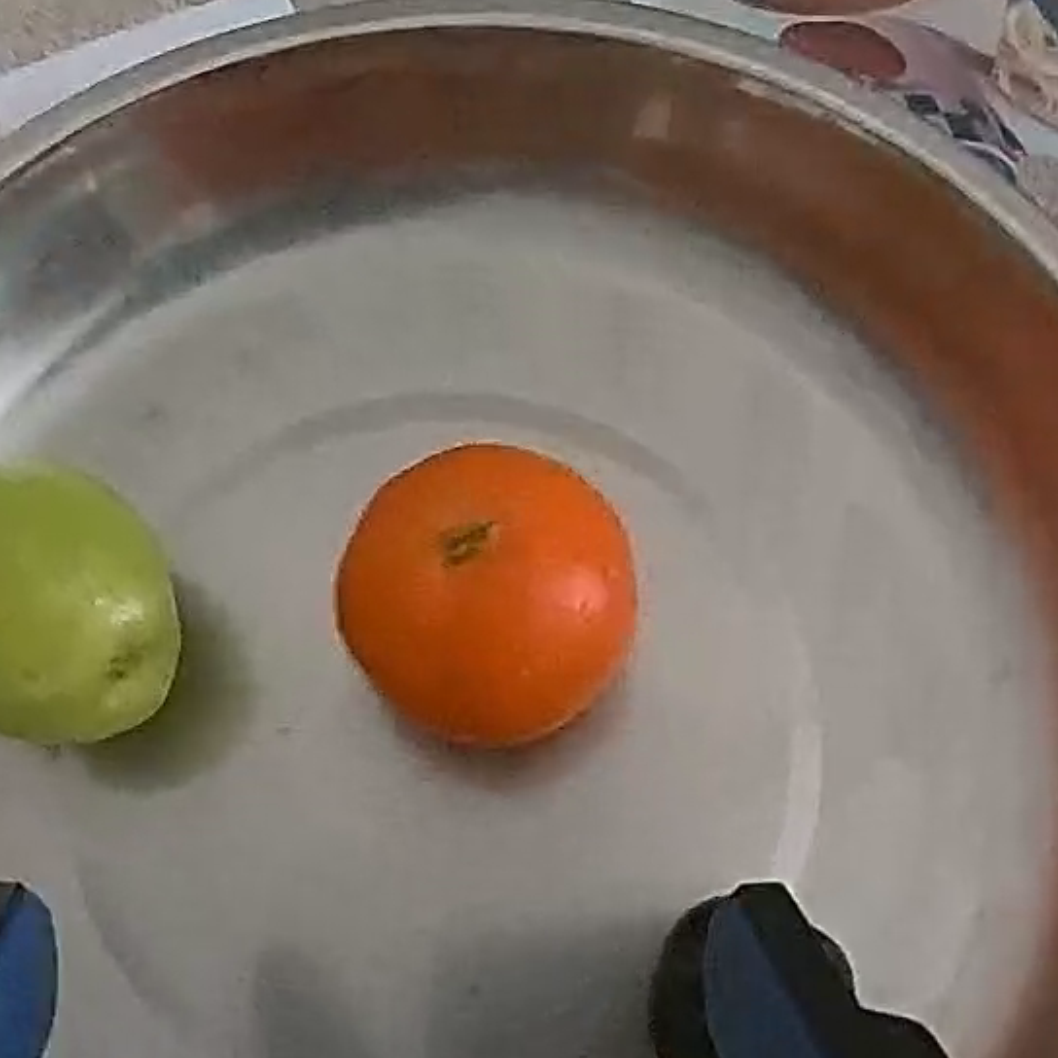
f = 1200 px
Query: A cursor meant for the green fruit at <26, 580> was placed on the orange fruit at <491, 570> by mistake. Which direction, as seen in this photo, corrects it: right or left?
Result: Left
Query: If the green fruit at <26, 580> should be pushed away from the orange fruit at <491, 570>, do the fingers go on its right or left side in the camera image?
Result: Right
